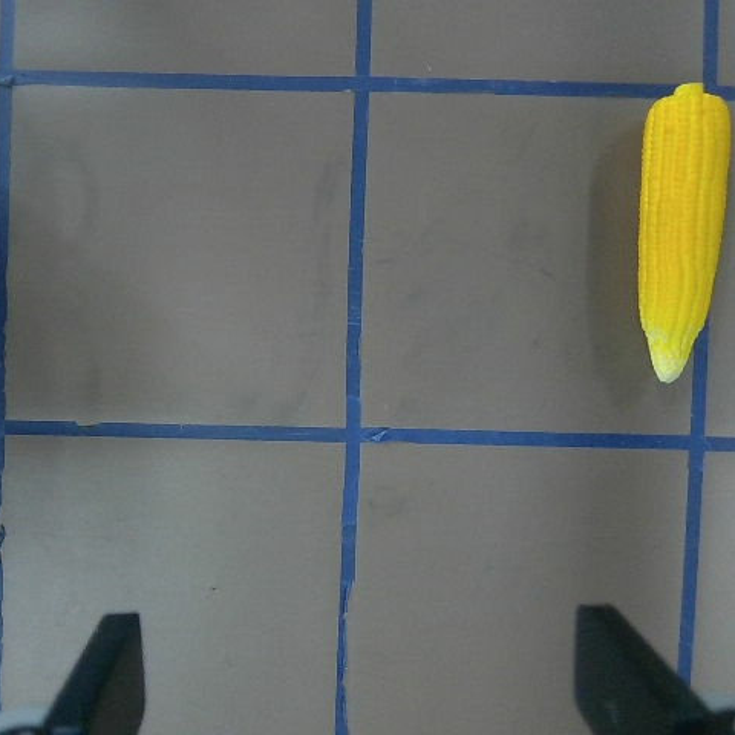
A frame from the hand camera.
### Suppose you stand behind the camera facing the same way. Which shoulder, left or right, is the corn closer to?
Right

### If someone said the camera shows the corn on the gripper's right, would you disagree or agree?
Agree

